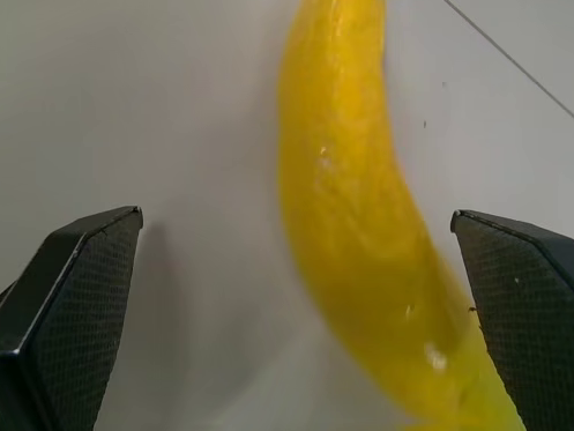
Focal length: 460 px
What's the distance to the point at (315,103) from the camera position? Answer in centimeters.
10.3 cm
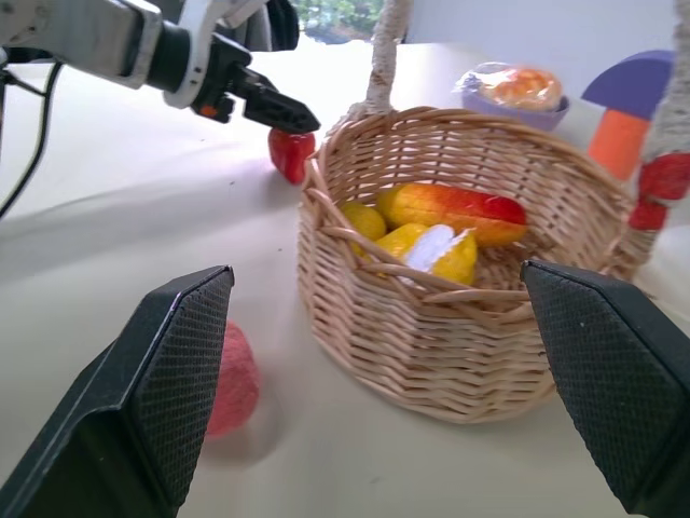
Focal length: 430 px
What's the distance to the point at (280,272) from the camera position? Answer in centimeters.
31.5 cm
